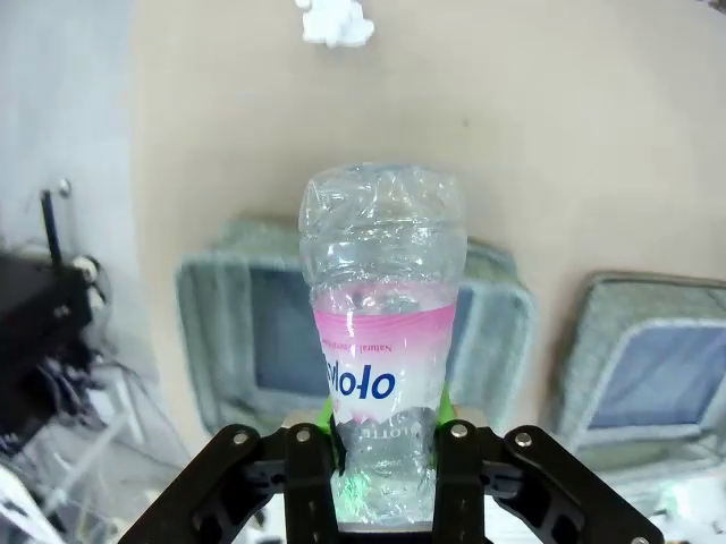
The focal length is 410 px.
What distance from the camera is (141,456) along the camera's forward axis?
197.5 cm

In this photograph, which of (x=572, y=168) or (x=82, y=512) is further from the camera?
(x=82, y=512)

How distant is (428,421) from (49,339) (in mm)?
1595

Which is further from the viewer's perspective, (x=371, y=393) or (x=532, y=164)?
(x=532, y=164)

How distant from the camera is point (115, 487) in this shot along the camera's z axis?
1.864m

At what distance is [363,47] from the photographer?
295 mm

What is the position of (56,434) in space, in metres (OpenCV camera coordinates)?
(-1.985, 1.011, 1.980)

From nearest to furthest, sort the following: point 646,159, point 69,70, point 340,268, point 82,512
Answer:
1. point 340,268
2. point 646,159
3. point 69,70
4. point 82,512

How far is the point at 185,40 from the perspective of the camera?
0.307 metres

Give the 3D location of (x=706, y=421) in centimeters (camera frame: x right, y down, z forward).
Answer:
(44.3, 18.6, 37.5)

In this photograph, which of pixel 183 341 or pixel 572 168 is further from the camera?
pixel 183 341

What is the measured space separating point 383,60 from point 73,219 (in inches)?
66.79

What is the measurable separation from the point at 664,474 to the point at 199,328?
53.2 centimetres

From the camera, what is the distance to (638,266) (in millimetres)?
331

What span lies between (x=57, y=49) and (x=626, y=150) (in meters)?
1.898

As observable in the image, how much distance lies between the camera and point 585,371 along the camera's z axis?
30.8cm

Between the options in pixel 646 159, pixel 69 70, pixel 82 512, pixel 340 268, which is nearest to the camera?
pixel 340 268

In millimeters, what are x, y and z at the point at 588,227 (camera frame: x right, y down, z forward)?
(198, -45, 326)

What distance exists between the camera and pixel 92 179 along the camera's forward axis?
1352mm

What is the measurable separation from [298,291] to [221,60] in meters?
0.226

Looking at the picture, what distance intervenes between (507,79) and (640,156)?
0.137 metres

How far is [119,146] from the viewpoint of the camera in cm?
128.6

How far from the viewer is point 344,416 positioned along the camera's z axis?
110 millimetres
